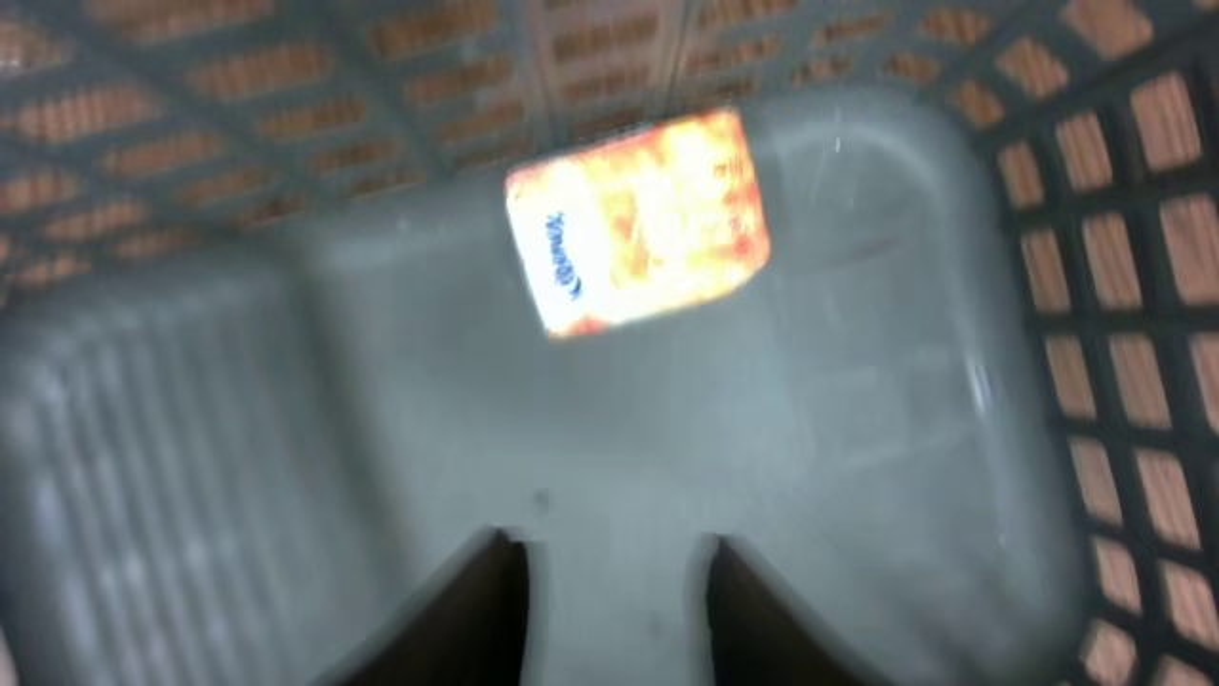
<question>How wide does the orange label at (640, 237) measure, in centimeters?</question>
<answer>~5.5 cm</answer>
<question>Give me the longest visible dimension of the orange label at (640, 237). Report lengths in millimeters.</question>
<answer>~78 mm</answer>
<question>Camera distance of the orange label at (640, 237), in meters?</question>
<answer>~0.193 m</answer>
